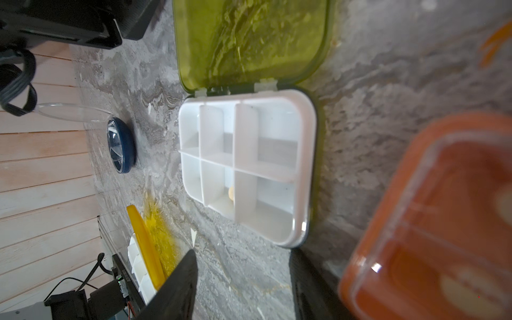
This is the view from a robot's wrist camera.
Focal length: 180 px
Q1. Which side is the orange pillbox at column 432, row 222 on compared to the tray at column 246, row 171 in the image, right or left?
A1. right

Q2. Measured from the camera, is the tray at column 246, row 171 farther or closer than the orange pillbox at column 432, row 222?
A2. farther

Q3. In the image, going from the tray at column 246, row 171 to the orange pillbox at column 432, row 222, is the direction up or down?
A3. down

